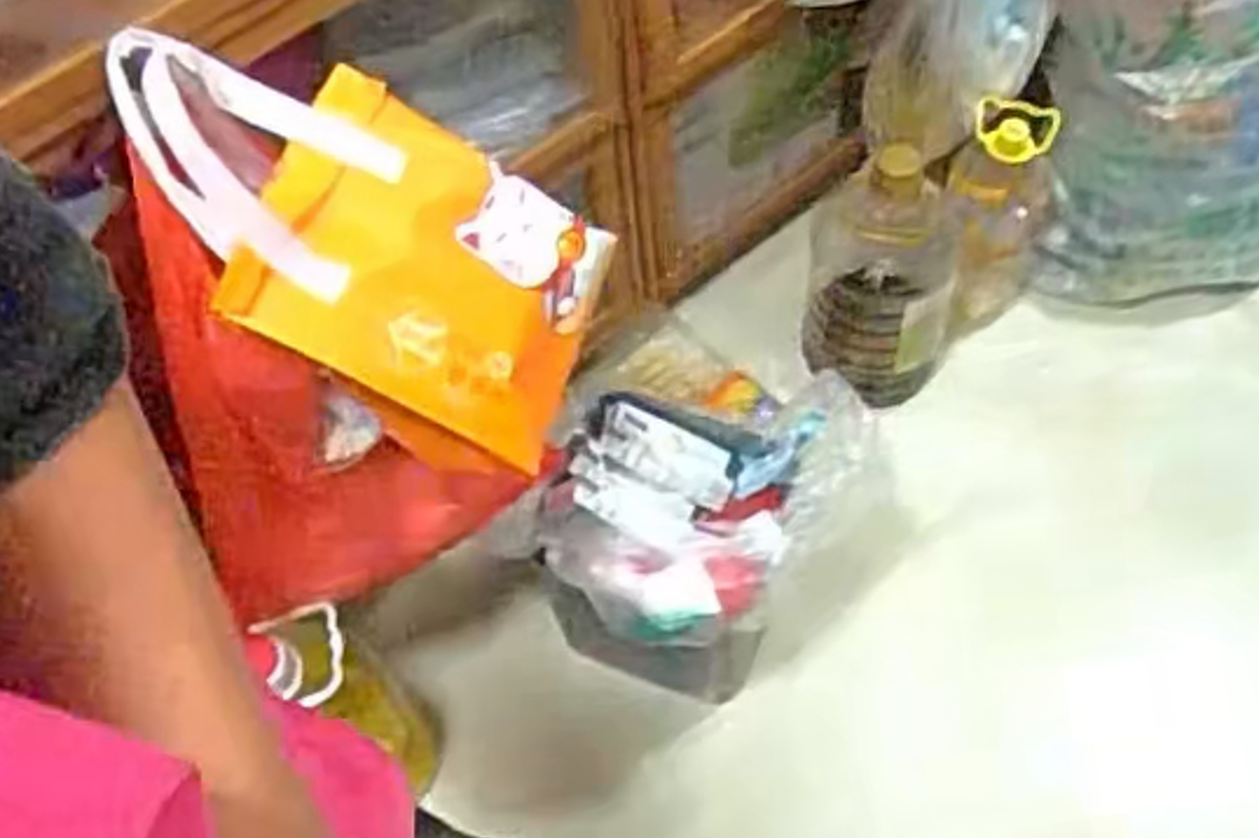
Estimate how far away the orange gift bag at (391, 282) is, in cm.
93.6
